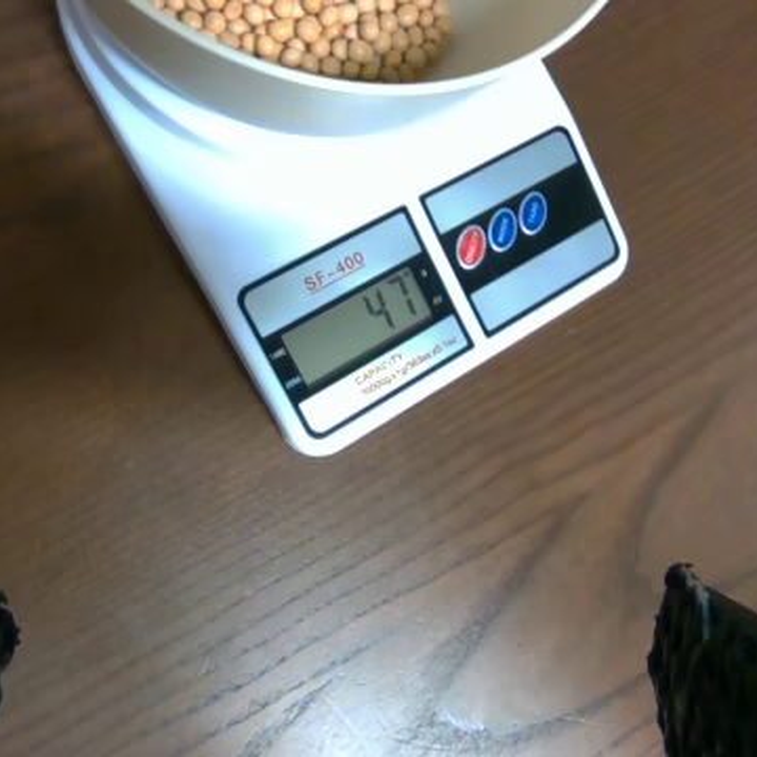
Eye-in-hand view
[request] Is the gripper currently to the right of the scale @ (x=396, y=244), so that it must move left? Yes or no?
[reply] no
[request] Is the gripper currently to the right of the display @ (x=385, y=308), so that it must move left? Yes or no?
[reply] no
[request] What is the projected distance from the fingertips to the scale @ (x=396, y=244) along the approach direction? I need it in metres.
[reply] Roughly 0.158 m.
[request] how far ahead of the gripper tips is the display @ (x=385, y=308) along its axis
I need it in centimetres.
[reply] The display @ (x=385, y=308) is 14.7 cm ahead.
